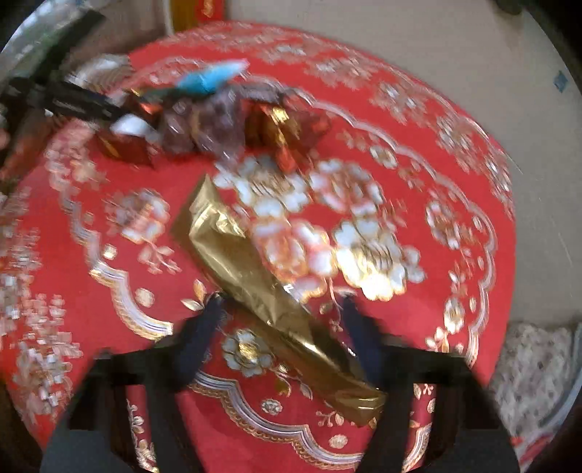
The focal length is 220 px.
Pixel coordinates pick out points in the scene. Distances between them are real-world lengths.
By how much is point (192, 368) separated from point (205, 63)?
0.382 m

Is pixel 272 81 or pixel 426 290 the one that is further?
pixel 272 81

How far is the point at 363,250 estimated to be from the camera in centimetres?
14.8

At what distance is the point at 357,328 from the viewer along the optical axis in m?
0.091

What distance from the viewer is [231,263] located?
0.352ft

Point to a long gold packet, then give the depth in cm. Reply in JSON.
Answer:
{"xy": [255, 277], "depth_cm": 10.5}

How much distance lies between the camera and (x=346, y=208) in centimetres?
16.1

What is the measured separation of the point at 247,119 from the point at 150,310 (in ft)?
0.508

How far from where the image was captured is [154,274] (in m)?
0.131

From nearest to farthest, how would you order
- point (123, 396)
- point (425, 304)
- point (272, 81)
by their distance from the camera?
point (123, 396)
point (425, 304)
point (272, 81)

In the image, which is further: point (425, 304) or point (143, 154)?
point (143, 154)

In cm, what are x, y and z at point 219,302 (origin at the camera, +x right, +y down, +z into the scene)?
(-2.9, 3.1, 10.3)

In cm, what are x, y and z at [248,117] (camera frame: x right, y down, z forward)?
(-2.4, -9.4, 15.5)

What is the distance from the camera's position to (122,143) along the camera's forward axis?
146 mm

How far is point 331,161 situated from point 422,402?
0.207 metres

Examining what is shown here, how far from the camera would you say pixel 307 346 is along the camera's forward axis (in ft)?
0.304

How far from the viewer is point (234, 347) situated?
0.118 metres

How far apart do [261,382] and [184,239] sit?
9.3cm
